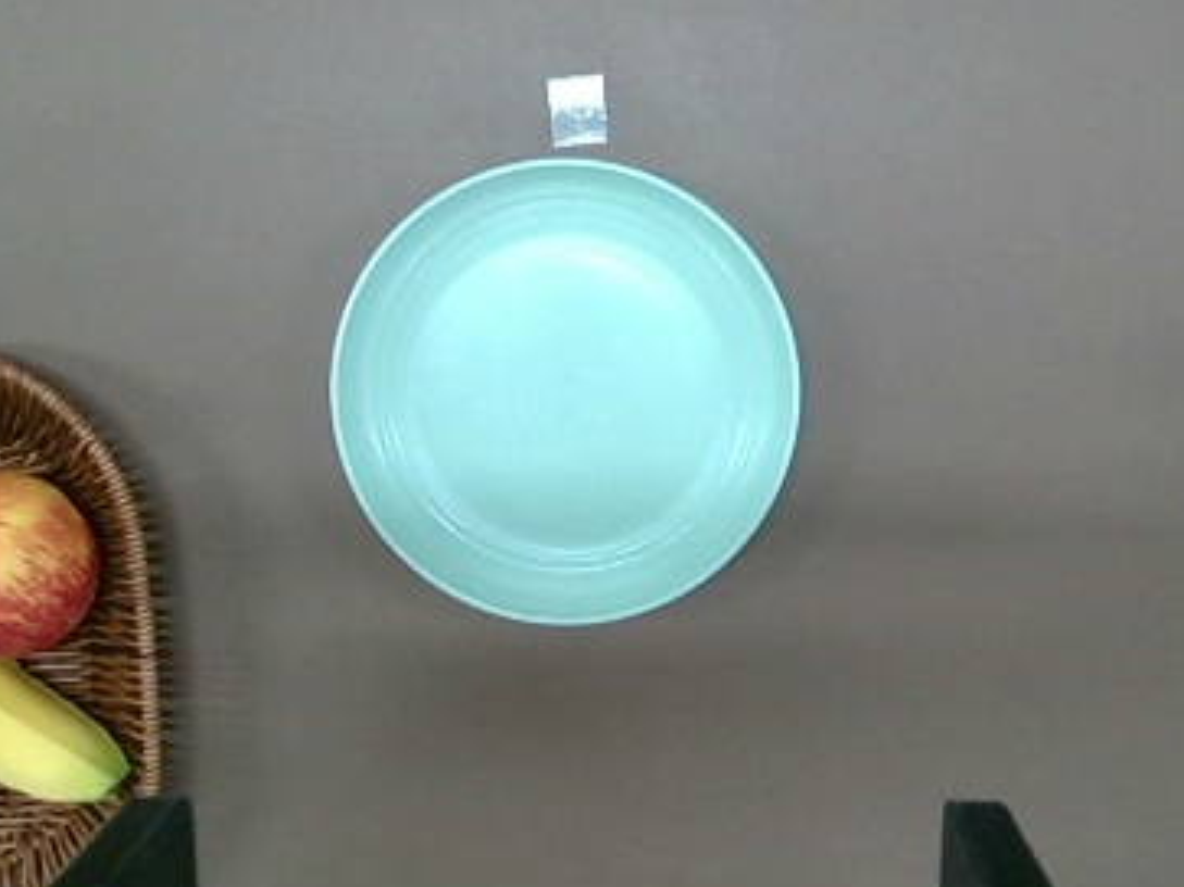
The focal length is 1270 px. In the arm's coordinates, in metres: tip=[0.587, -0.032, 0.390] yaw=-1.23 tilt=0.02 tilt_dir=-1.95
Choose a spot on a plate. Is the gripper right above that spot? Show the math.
Plate: pixel (562, 392)
Going straight down, the gripper lands at: (617, 404)
Gap right in the image ≈ -0.024 m
Gap up in the image ≈ 0.005 m
Image right, in the arm's axes = (cos(yaw), sin(yaw)) = (cos(-1.23), sin(-1.23)) = (0.334, -0.942)
Image up, in the arm's axes = (-sin(yaw), cos(yaw)) = (0.942, 0.334)
Move = gap right · image right + gap up · image up = -0.024 · (0.334, -0.942) + 0.005 · (0.942, 0.334) = (-0.003, 0.024) m
Target = tip + move = (0.587, -0.032) + (-0.003, 0.024) = (0.584, -0.008) m
Distance to move = √((-0.003)² + 0.024²) = 0.024 m
Lined up (within 0.02 m)? 0.024 ≥ 0.02, so no
